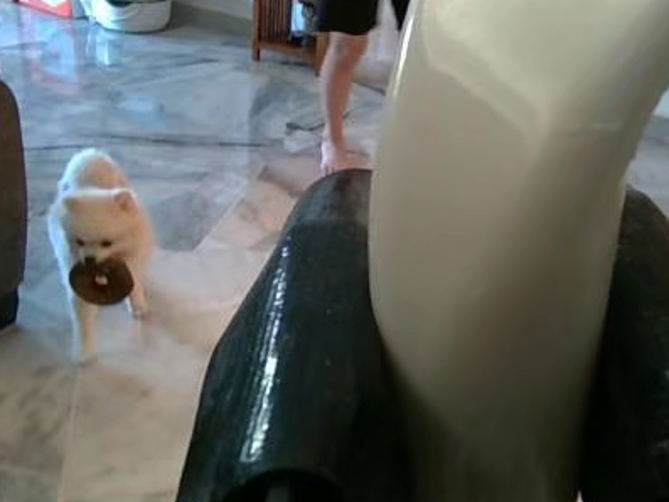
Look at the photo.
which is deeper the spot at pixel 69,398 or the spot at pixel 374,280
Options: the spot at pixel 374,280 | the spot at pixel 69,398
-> the spot at pixel 69,398
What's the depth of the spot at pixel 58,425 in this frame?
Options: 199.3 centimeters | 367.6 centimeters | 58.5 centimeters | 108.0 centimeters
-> 108.0 centimeters
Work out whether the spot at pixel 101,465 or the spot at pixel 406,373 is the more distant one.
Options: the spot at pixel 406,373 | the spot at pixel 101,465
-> the spot at pixel 101,465
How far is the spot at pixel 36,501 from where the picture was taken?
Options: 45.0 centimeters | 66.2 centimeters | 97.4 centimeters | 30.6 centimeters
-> 97.4 centimeters
